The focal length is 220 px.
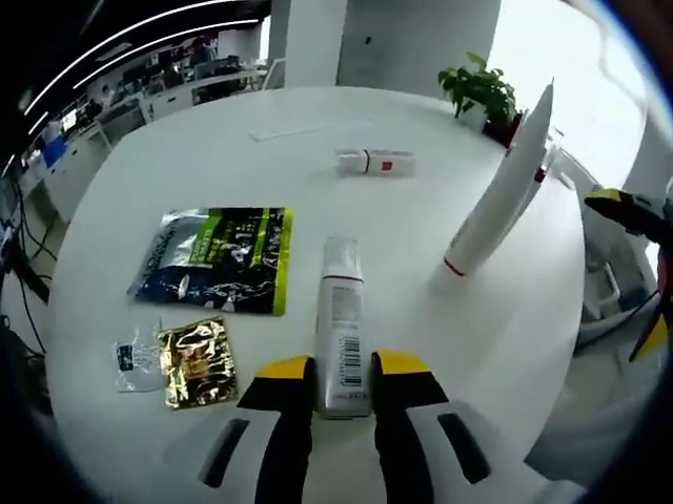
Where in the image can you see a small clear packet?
(133, 357)

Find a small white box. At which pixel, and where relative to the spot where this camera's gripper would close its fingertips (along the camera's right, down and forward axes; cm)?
(376, 162), offset (5.3, -17.4, 16.2)

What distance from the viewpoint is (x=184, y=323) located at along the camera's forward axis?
5.39 inches

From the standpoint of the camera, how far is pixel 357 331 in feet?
0.351

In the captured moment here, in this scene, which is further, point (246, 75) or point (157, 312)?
point (246, 75)

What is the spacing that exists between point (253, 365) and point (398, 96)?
4.028ft

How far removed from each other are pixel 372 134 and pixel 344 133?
0.062 m

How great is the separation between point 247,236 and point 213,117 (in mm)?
528

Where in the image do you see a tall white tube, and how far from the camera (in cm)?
(493, 200), 11.0 cm

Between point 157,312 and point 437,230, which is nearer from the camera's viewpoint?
point 157,312

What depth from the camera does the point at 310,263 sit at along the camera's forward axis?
0.192m

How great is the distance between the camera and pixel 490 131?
722mm

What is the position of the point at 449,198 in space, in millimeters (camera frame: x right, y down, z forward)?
(158, -77, 290)

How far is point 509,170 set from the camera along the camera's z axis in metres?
0.091

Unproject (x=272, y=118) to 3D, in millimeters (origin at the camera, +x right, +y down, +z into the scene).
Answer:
(-161, -319, 443)

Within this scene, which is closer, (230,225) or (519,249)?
(230,225)

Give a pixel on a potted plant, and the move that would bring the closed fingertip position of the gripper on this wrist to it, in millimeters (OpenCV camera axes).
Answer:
(484,88), offset (569, -694, 431)

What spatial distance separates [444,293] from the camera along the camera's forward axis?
0.185 meters

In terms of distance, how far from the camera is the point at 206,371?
0.118 m

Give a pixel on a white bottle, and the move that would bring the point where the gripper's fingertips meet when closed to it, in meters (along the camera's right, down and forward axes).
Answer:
(340, 306), offset (0.002, -0.021, -0.007)

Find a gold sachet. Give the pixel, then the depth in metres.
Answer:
(194, 361), 0.120 metres

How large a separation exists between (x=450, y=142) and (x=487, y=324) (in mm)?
505

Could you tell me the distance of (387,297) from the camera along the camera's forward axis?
0.178 m
